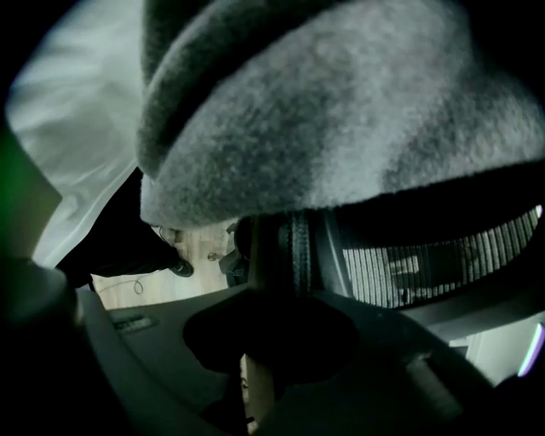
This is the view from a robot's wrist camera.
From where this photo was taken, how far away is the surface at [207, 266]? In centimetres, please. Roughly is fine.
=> 94 cm
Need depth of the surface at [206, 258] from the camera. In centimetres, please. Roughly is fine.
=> 96 cm
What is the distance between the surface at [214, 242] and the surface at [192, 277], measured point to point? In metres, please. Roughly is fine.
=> 0.34 m
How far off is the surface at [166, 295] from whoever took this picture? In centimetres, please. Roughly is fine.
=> 71 cm
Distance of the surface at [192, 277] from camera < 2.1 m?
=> yes
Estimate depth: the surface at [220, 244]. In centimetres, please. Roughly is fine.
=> 104 cm
